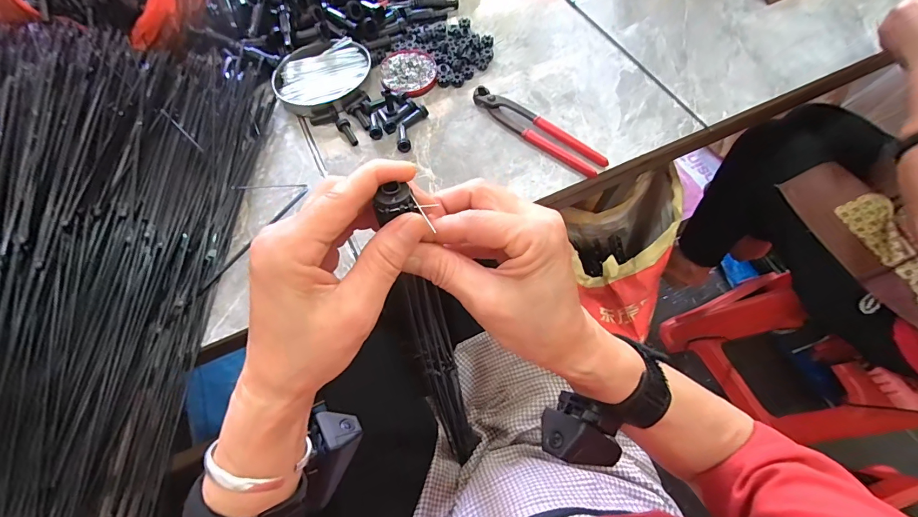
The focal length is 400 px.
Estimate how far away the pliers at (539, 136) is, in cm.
53.8
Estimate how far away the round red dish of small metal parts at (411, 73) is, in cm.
58.1
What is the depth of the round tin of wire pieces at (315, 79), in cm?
56.6
